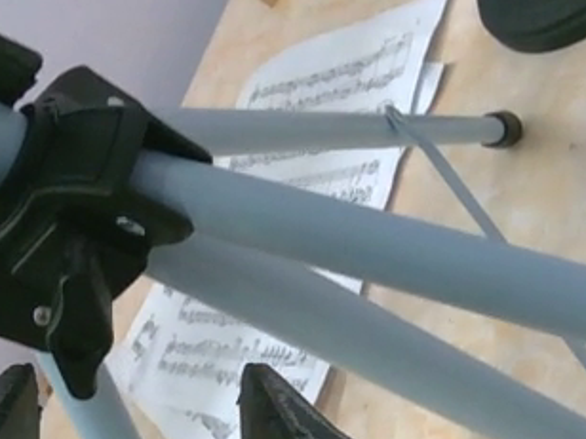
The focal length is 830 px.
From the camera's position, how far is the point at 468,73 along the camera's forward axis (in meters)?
0.50

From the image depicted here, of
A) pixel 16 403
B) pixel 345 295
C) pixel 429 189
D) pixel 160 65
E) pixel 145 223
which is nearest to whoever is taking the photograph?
pixel 16 403

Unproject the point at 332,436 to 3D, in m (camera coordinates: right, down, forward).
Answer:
(0.005, 0.029, 0.110)

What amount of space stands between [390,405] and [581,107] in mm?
174

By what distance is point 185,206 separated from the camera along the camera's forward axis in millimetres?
147

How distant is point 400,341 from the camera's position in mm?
217

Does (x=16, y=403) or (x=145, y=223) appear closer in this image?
(x=16, y=403)

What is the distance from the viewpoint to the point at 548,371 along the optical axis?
37.3 centimetres

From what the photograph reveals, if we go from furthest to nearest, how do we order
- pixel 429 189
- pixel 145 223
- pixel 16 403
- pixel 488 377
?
pixel 429 189 > pixel 488 377 > pixel 145 223 > pixel 16 403

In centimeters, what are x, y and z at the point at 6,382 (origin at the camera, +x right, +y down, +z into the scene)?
(-4.6, 2.6, 12.6)

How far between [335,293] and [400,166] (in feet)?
1.04

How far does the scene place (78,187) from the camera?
0.14 meters

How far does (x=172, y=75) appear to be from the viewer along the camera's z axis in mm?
858

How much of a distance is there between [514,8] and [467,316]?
0.17m

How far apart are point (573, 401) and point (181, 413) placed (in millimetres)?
287

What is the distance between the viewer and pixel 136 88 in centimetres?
83.6

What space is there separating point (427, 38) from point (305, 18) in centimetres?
16.9

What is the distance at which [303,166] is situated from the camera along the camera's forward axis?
1.931 feet

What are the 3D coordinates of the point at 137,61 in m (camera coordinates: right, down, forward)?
(-0.159, -0.160, 0.835)

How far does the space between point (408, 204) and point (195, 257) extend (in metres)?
0.33

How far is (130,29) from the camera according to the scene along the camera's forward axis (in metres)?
0.83

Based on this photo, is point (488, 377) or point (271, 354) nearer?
point (488, 377)
